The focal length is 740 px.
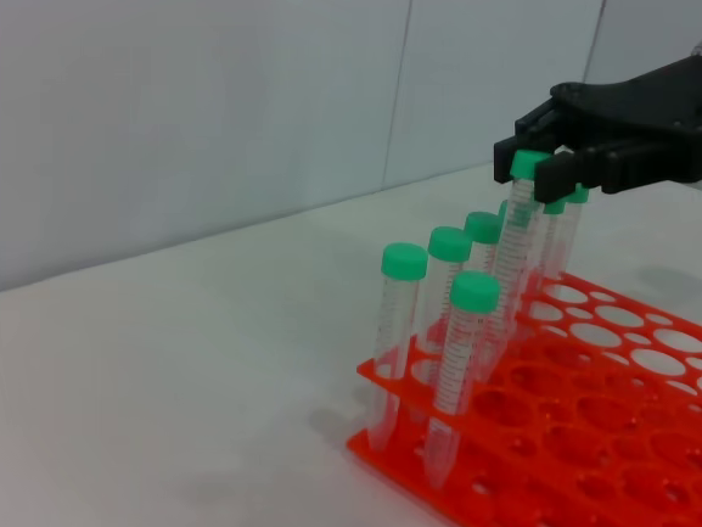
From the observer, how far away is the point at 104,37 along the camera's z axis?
0.476 m

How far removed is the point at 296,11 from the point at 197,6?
0.302ft

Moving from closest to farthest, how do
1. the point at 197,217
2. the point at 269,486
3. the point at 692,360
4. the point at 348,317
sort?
1. the point at 269,486
2. the point at 692,360
3. the point at 348,317
4. the point at 197,217

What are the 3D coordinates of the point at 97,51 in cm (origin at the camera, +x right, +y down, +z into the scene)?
(-16.2, -13.6, 47.7)

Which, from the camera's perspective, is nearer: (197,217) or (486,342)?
(486,342)

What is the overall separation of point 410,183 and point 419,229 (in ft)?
0.403

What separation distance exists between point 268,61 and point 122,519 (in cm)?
37.3

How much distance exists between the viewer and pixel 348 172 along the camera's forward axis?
0.703m

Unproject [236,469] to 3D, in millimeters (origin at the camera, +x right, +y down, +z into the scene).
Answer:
(-55, 100, 360)

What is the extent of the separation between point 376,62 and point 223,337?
323 mm

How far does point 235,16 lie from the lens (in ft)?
1.777

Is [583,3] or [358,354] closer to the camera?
[358,354]

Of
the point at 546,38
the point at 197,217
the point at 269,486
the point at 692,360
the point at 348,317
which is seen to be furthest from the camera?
the point at 546,38

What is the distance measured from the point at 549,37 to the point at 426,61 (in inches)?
8.66

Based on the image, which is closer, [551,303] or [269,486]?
[269,486]

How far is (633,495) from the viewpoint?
314 millimetres

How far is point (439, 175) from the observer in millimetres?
819

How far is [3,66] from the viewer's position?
44.0 cm

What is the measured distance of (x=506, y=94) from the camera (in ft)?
2.777

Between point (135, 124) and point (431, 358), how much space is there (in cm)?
27.8

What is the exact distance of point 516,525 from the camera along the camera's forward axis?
33.8cm

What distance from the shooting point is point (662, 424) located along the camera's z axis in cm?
35.6

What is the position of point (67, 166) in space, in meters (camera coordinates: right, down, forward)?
(-0.188, -0.065, 0.494)
